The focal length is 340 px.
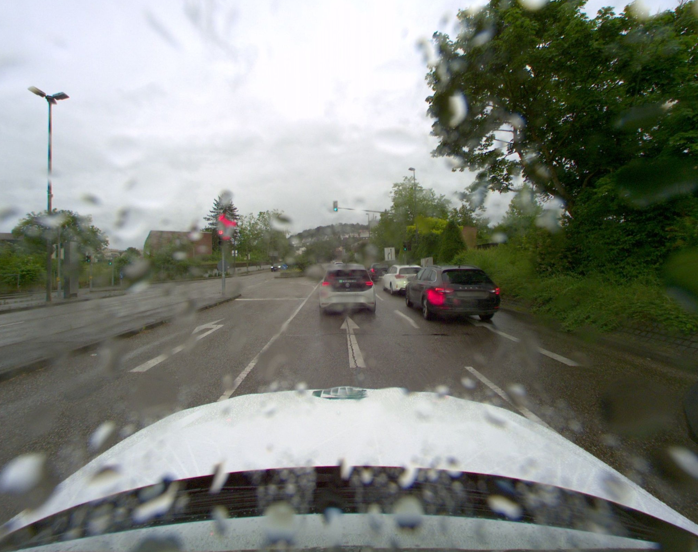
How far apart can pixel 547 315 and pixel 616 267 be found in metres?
2.05

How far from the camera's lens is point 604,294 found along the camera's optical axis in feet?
26.4

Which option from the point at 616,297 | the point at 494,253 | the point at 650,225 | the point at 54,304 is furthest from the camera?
the point at 494,253

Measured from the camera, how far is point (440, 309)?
331 inches

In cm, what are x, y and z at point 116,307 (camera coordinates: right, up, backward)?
(-947, -127, -1322)

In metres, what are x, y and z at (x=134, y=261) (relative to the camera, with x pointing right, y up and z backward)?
(-24.69, 1.69, -37.26)

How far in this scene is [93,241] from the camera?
216 ft

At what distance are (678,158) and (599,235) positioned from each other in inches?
91.7

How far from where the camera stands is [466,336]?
8.14 meters

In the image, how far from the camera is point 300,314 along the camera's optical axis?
10.3 m

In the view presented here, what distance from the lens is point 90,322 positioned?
30.4 ft

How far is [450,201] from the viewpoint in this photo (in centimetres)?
5602

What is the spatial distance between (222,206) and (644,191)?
79344 mm

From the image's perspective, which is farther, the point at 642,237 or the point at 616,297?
the point at 642,237

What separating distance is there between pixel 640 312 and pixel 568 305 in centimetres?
189

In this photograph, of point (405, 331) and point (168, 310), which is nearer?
point (405, 331)

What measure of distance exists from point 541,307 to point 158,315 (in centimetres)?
1050

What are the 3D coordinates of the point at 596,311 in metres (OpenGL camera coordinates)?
(5.38, -0.76, -7.63)

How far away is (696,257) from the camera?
23.4 ft

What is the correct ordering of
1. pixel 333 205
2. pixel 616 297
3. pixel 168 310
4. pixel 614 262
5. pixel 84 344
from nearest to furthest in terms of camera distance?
pixel 84 344 < pixel 616 297 < pixel 614 262 < pixel 168 310 < pixel 333 205

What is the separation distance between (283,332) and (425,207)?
4957 centimetres

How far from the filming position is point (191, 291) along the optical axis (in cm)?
2080
